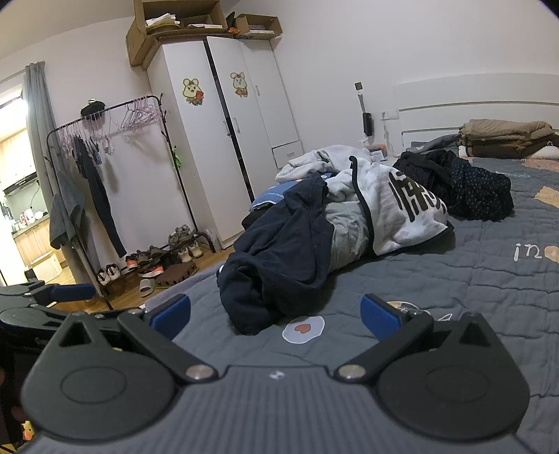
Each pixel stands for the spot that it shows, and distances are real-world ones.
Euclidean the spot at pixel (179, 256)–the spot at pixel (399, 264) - 6.0 feet.
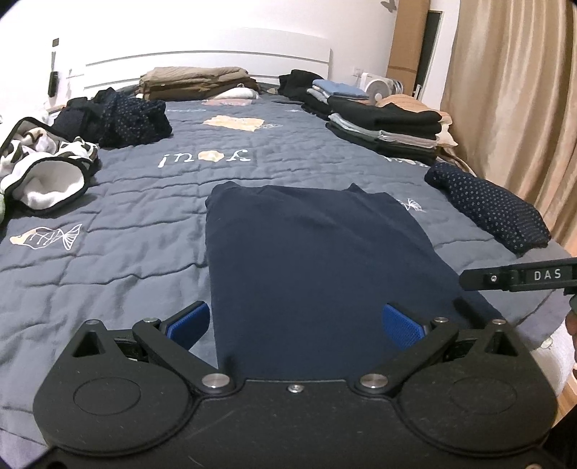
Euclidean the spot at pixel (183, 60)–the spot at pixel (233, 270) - 5.5 feet.
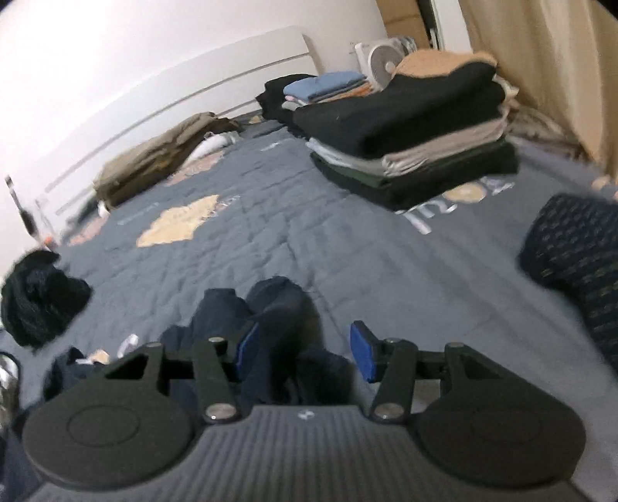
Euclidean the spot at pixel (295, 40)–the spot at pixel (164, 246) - 4.3 feet.
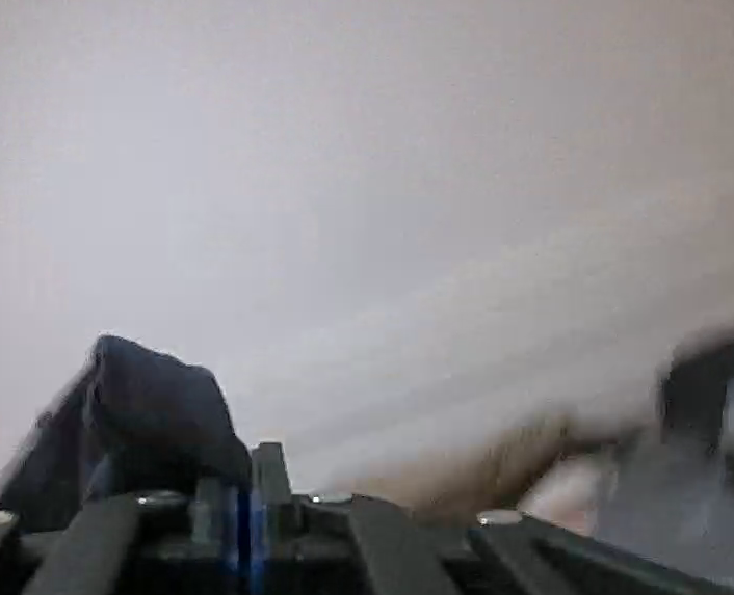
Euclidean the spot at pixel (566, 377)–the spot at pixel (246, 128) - 3.4 feet.
